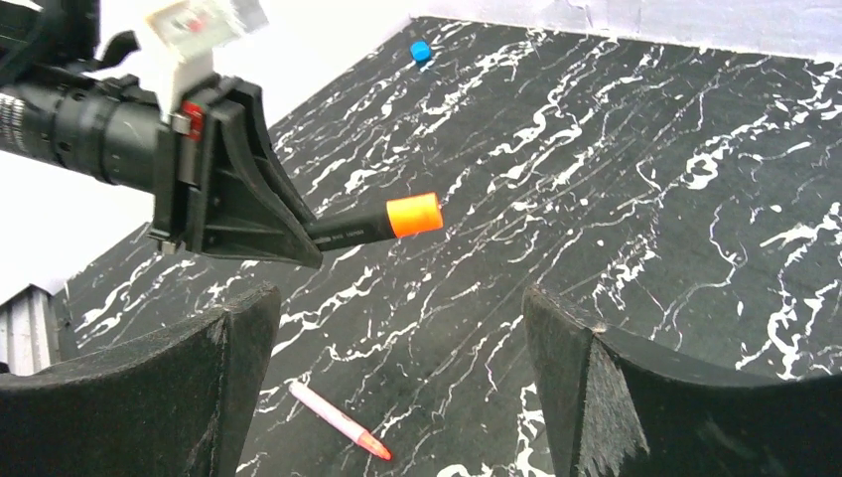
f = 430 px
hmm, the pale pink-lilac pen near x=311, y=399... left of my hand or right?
Left
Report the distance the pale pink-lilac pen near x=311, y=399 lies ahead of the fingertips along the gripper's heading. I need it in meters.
About 0.038 m
